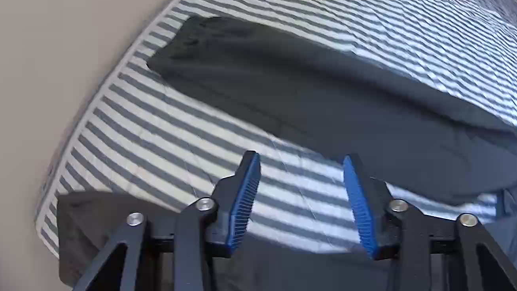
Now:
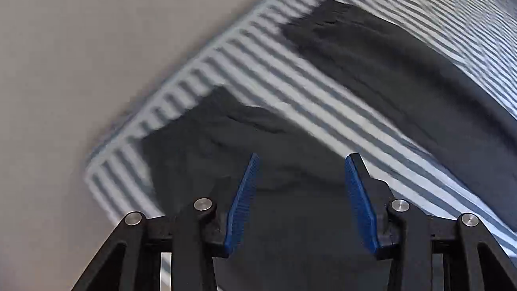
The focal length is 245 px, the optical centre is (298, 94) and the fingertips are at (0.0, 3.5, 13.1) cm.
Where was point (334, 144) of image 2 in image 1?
[205, 165]
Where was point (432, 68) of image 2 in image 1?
[298, 60]
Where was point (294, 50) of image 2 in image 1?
[161, 80]
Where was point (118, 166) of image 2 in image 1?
[54, 219]
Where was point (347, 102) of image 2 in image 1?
[212, 120]
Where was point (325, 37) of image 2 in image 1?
[183, 61]
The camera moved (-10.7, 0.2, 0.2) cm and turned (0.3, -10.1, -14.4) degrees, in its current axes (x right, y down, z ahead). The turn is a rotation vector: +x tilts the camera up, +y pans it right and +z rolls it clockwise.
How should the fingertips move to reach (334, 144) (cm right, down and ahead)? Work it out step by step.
In image 1: (205, 165)
Lens distortion: too large to triangulate
Depth ≈ 21.4 cm
Right of the camera = (x − centre x) × depth ÷ focal length = (334 − 298) × 21.4 ÷ 245 = 3.1 cm
Down from the camera = (y − centre y) × depth ÷ focal length = (144 − 94) × 21.4 ÷ 245 = 4.4 cm
Offset = (right, down, depth) − fingertips = (3.1, 4.4, 21.4) − (0.0, 3.5, 13.1) = (3.1, 0.9, 8.3) cm
Between the fingers? no
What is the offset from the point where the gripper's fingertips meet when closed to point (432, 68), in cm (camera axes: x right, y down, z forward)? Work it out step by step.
In image 1: (298, 60)
Lens distortion: too large to triangulate
Depth ≈ 28.4 cm
Right of the camera ≈ 17.4 cm
Down from the camera ≈ -3.4 cm
Offset = (right, down, depth) − fingertips = (17.4, -3.4, 28.4) − (0.0, 3.5, 13.1) = (17.4, -6.9, 15.3) cm
Between the fingers? no
